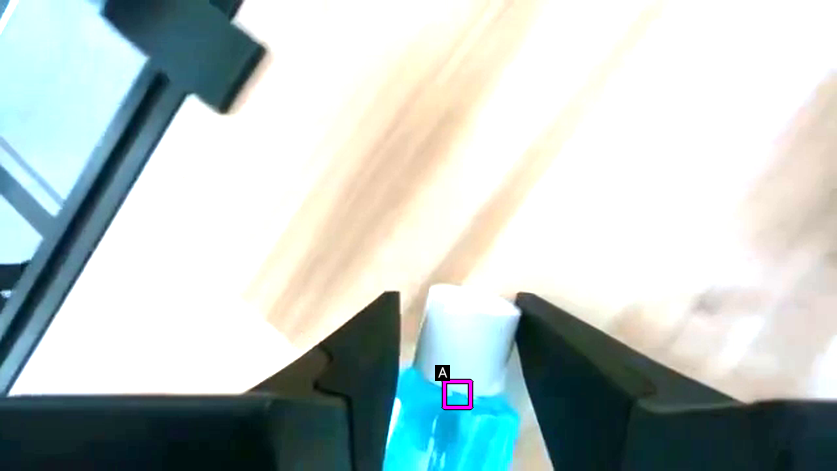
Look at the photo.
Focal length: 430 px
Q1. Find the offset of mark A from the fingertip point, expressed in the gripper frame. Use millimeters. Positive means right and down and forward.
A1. (-2, 12, -18)

